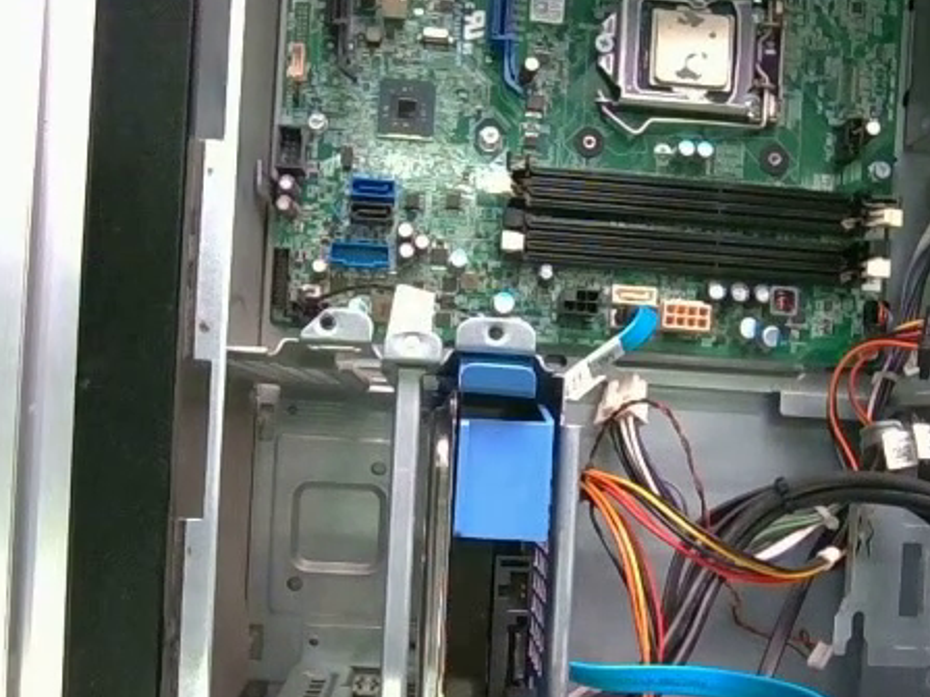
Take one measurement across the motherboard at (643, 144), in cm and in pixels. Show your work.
Real size ≈ 24.9 cm
Endpoints: (276, 134), (895, 152)
Size in pixels = √((895 - 276)² + (152 - 134)²) = 619 px
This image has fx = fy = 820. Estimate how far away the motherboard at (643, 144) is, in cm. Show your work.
Distance from the camera = focal length × real size / size in pixels = 820 × 24.9 / 619 = 33.0 cm
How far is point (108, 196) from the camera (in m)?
0.16
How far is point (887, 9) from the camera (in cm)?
33.3
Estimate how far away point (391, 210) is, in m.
0.32
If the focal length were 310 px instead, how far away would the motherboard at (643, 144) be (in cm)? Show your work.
Distance from the camera = focal length × real size / size in pixels = 310 × 24.9 / 619 = 12.5 cm
